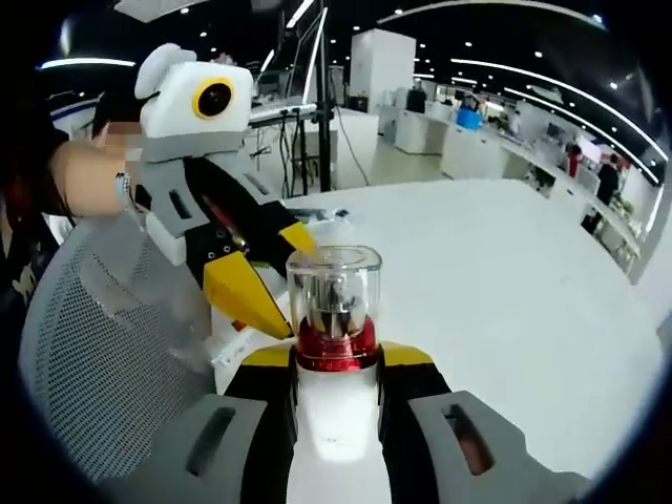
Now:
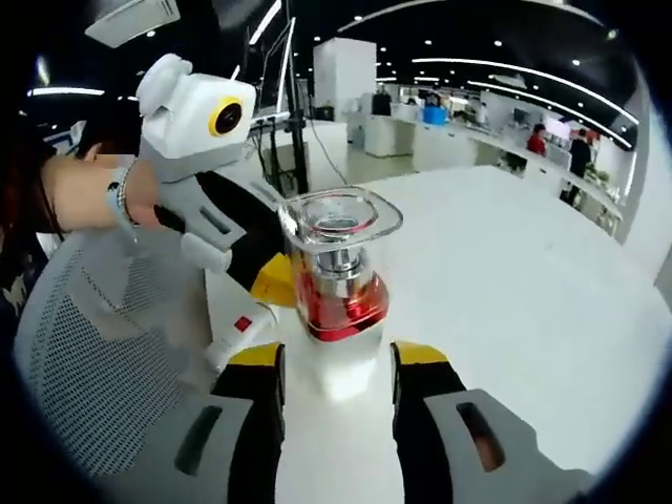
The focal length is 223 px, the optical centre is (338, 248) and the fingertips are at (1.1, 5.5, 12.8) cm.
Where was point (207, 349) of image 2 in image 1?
[204, 341]
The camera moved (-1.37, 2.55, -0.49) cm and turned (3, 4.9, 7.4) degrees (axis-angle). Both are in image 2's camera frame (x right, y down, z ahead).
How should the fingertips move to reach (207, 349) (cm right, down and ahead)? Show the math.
Same point in image 1: (204, 341)
Lens distortion: too large to triangulate
Depth ≈ 17.0 cm
Right of the camera ≈ -12.5 cm
Down from the camera ≈ 9.7 cm
From the fingertips = (right, down, depth) − fingertips = (-12.5, 9.7, 17.0) − (1.1, 5.5, 12.8) = (-13.6, 4.2, 4.2) cm
Between the fingers? no
